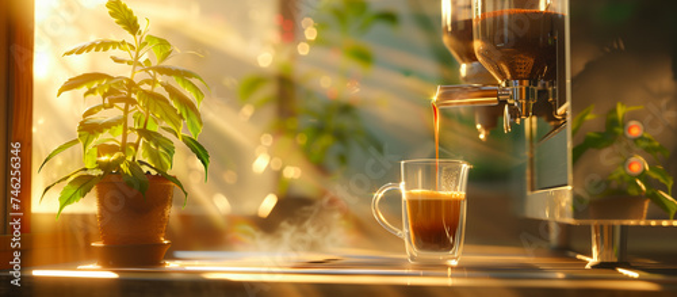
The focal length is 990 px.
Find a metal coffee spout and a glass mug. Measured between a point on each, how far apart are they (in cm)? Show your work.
Metal coffee spout: pixel (469, 95), depth ≈ 89.7 cm
Glass mug: pixel (429, 209), depth ≈ 91.1 cm
Offset in the image plane ≈ 11.0 cm
Depth offset = 91.1 − 89.7 = 1.4 cm
Distance = √(offset in the image plane² + depth offset²) = √(11.0² + 1.4²) = 11.1 cm
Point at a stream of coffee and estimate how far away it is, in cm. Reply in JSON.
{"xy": [436, 144], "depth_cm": 96.0}
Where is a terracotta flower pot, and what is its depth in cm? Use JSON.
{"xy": [133, 221], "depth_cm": 90.8}
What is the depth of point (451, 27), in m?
1.001
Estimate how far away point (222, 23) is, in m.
1.269
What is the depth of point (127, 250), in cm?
89.7
